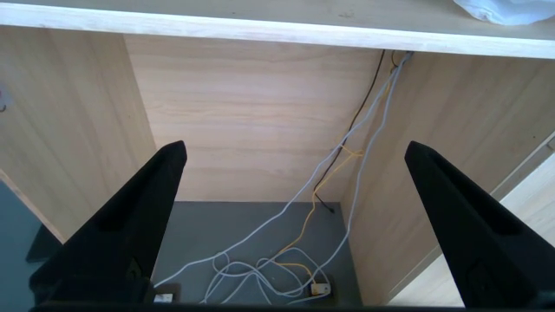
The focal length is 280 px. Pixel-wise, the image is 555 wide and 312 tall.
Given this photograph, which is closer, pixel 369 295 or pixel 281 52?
pixel 281 52

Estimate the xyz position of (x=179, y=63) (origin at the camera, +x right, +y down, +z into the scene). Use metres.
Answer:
(-0.281, -0.288, 0.827)

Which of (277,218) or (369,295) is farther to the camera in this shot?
(277,218)

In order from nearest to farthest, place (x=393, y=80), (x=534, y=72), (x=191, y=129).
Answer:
(x=534, y=72) < (x=393, y=80) < (x=191, y=129)

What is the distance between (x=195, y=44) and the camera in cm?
79.0

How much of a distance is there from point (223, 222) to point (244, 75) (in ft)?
2.147

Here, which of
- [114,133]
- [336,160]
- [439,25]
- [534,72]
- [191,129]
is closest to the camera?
[439,25]

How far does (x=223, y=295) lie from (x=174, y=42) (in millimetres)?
869

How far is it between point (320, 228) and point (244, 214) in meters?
0.337

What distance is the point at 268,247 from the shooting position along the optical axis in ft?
3.898

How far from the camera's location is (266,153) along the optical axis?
3.645ft

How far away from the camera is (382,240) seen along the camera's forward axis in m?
0.943

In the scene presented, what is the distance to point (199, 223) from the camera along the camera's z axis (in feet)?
4.059

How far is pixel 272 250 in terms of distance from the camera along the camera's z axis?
46.51 inches

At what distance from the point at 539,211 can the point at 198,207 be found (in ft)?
3.680

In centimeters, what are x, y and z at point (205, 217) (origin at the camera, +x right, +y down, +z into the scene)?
(-31.3, 23.0, 125.7)

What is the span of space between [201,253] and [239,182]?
0.320 m

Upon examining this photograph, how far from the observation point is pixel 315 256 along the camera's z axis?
1180 millimetres

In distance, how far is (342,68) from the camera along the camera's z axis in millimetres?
864

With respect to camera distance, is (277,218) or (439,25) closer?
(439,25)

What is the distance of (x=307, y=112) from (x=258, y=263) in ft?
2.025

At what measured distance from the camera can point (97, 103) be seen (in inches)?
26.02

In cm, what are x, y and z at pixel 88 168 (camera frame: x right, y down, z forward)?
(-42.3, 0.9, 65.0)
